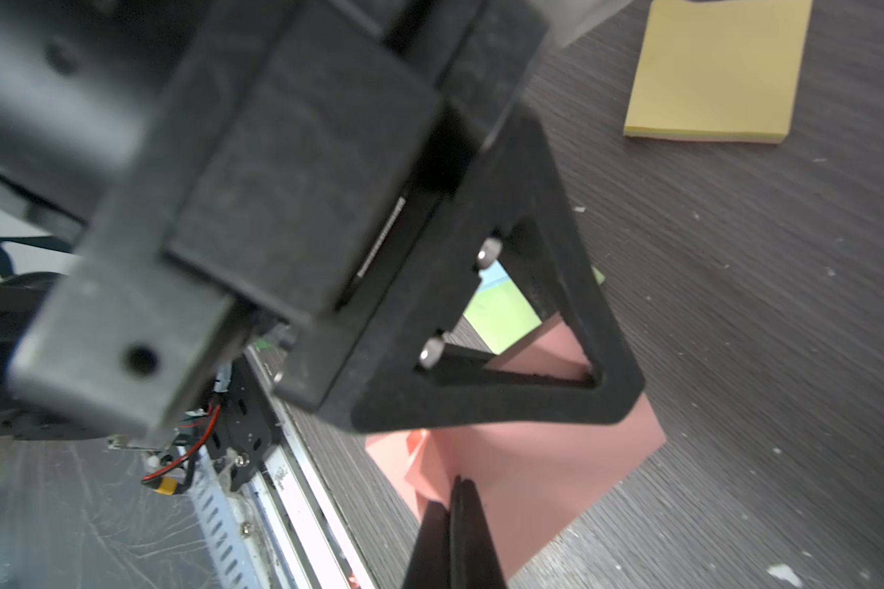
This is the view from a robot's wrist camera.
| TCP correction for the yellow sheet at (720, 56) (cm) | right: 14.1 / up: 11.5 |
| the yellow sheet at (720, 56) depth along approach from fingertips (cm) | 16.1 |
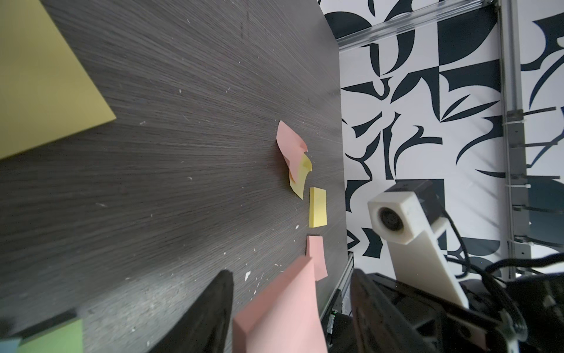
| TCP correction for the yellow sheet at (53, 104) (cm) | left: 11.5 / up: 7.1 |
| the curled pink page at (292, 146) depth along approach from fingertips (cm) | 24.4 |
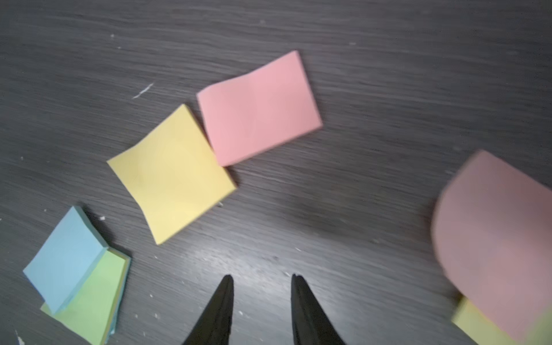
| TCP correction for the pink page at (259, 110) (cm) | left: 0.5 / up: 6.5 |
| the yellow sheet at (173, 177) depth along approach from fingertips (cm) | 6.9 |
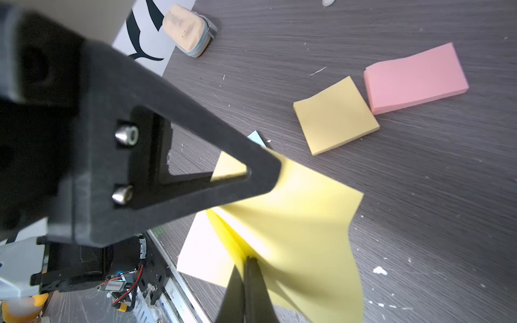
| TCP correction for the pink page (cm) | right: 17.4 / up: 7.7 |
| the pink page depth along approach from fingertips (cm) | 14.2 |
